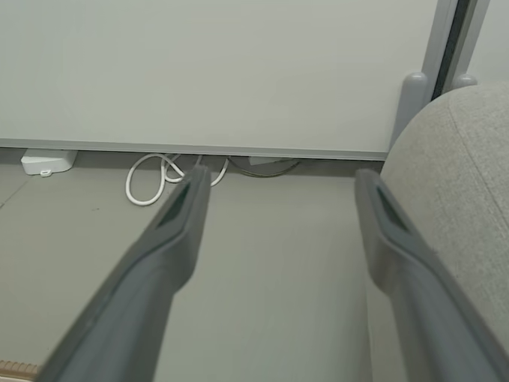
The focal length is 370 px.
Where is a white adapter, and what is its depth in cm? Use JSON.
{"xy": [49, 160], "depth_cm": 76.1}
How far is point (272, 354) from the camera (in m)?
0.481
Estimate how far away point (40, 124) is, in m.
0.706
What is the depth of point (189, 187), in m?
0.095
